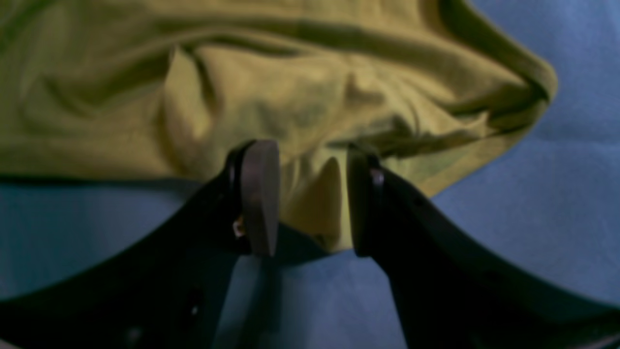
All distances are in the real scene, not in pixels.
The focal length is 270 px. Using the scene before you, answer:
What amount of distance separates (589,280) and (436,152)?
0.098m

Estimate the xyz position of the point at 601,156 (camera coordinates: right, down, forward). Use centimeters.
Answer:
(15.2, -1.0, 13.6)

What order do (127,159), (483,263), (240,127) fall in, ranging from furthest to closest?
1. (127,159)
2. (240,127)
3. (483,263)

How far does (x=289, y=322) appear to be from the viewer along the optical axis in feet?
0.482

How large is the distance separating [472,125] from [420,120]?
3.3 centimetres

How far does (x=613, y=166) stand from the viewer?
0.134 metres

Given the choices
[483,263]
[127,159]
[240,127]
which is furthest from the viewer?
[127,159]

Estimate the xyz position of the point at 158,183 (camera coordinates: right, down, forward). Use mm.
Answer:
(-97, 6, 169)

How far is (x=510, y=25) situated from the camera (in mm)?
150

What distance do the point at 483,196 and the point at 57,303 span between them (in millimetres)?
167

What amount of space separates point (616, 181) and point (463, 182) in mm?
75

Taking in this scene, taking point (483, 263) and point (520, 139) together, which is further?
point (520, 139)

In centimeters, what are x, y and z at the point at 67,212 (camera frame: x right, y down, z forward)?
(-16.2, 2.5, 17.5)

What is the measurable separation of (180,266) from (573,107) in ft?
0.647

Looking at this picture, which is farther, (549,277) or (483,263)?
(549,277)

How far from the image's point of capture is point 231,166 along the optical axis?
8.9 cm

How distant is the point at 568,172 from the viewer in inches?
5.39

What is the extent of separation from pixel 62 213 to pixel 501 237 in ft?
0.878

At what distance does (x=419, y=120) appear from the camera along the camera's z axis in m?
0.120

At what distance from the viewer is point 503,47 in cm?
13.1

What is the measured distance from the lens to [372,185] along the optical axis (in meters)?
0.082

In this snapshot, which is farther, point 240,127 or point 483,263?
point 240,127

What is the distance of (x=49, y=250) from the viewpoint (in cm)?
17.3
